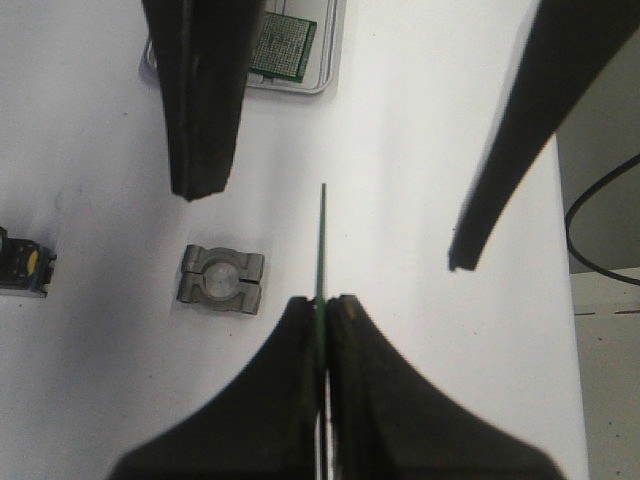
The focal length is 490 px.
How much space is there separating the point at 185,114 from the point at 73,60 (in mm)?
322

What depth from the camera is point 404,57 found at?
1.317ft

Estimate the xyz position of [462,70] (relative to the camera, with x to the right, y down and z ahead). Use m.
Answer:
(0.115, -0.119, 0.400)

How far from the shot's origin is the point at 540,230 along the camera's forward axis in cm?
35.3

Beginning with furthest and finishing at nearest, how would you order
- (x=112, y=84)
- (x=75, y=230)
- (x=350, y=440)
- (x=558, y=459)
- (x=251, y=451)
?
1. (x=112, y=84)
2. (x=75, y=230)
3. (x=558, y=459)
4. (x=350, y=440)
5. (x=251, y=451)

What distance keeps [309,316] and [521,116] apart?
0.062m

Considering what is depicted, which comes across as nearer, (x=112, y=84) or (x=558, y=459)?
(x=558, y=459)

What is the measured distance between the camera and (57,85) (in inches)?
14.70

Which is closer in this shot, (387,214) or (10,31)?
(387,214)

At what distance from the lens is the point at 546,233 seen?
35.3 centimetres

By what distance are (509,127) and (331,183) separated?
0.259 meters

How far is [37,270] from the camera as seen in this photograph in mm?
299

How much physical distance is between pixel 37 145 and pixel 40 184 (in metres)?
0.031

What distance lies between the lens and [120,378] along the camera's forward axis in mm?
304

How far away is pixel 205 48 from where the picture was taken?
11.5 cm

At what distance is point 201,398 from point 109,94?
233 mm

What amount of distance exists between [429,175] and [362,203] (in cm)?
5.6

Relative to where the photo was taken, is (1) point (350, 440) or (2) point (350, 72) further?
(2) point (350, 72)

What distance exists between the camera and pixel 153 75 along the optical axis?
38.0cm

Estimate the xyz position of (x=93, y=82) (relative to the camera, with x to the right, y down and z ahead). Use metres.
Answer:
(-0.173, -0.103, 0.376)

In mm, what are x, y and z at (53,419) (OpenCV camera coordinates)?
(-159, 120, 294)

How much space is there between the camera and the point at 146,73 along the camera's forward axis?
382 mm

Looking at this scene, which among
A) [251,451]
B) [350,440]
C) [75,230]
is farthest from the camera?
[75,230]
